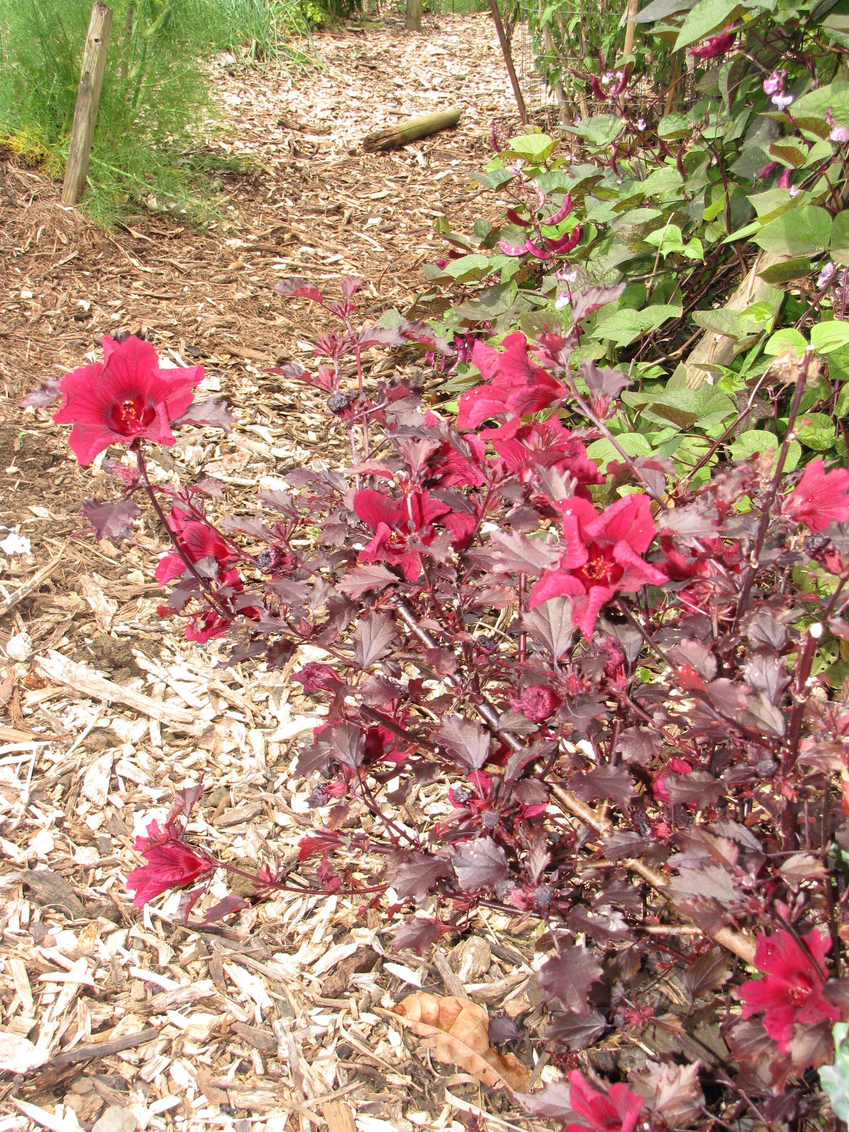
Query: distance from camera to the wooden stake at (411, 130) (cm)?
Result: around 263.1 cm
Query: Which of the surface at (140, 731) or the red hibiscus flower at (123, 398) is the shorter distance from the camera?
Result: the red hibiscus flower at (123, 398)
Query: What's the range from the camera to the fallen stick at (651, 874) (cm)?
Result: around 77.2 cm
